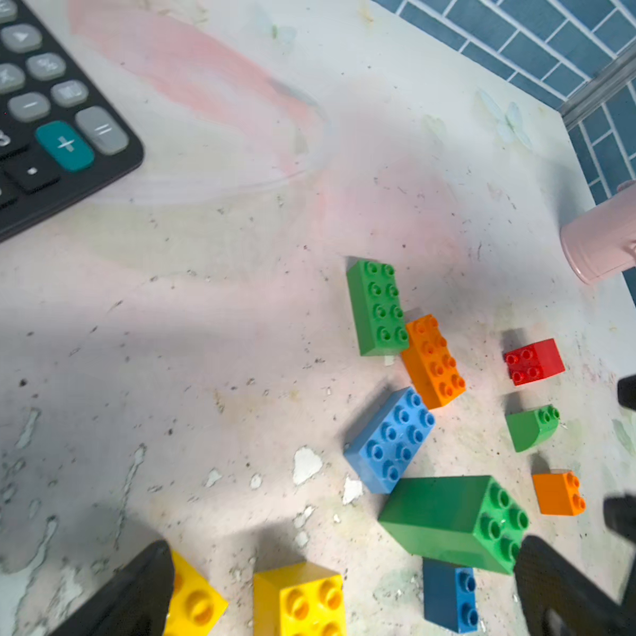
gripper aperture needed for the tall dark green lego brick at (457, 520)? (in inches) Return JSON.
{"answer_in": 1.8}
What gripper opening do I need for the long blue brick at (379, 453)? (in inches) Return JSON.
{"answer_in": 1.4}
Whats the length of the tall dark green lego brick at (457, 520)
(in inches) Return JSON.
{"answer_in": 3.1}
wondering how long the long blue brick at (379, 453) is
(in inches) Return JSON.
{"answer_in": 2.5}
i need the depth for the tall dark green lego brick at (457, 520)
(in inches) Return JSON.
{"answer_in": 7.1}
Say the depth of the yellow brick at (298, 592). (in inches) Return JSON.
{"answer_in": 6.2}
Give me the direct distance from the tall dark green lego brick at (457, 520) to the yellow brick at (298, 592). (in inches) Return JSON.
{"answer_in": 3.2}
